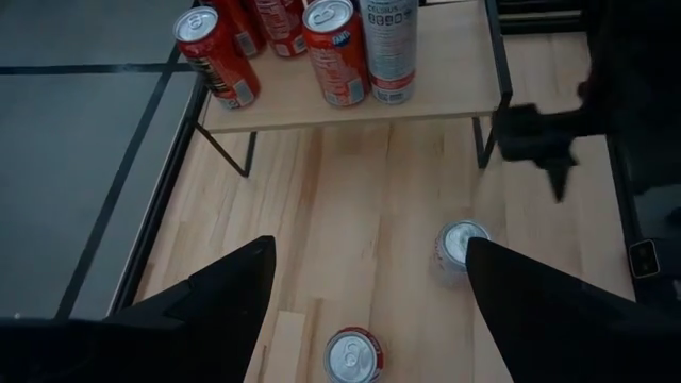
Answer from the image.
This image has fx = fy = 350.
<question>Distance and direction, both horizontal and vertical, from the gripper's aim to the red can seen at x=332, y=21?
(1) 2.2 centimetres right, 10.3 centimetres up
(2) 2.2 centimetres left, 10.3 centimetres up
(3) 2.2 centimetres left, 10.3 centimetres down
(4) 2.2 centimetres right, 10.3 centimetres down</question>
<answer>2</answer>
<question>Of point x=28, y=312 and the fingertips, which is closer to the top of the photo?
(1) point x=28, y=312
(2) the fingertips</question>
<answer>2</answer>
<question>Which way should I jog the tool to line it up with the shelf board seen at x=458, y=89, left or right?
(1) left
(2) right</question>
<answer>2</answer>
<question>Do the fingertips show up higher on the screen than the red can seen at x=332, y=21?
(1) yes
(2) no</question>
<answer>2</answer>
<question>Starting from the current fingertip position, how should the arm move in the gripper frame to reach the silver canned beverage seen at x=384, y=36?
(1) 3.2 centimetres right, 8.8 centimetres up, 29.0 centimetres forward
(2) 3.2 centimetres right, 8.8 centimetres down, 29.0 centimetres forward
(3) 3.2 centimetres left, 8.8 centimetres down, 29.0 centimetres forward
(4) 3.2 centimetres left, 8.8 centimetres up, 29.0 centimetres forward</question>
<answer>1</answer>
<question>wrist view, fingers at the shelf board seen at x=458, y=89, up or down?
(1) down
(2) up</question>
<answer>2</answer>
